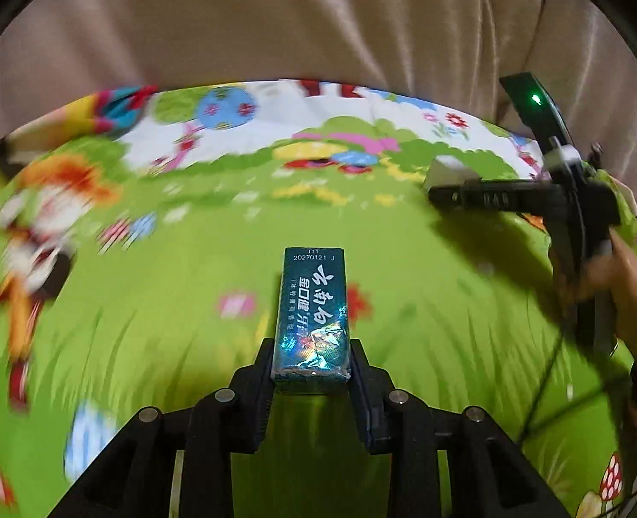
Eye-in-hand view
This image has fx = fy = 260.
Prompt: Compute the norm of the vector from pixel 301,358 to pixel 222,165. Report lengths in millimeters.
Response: 229 millimeters.

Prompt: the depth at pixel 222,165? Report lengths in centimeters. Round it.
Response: 25 centimeters.

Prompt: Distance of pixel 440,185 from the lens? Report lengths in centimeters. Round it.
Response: 22 centimeters.

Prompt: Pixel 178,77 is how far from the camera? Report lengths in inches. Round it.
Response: 12 inches.

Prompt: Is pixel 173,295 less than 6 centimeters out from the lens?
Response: No.

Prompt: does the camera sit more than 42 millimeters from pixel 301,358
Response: Yes.

